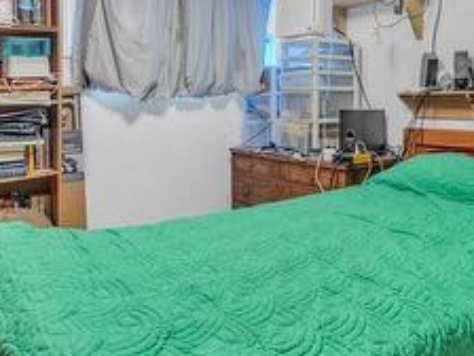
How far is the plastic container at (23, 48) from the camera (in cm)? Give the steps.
Edges: (1, 46), (50, 47)
Real span ≈ 25.7 cm
Span in the image = √((50 - 1)² + (47 - 46)²) = 49 px
Focal length ≈ 480 px
Distance from the camera = focal length × real span / span in the image = 480 × 25.7 / 49 = 251.8 cm
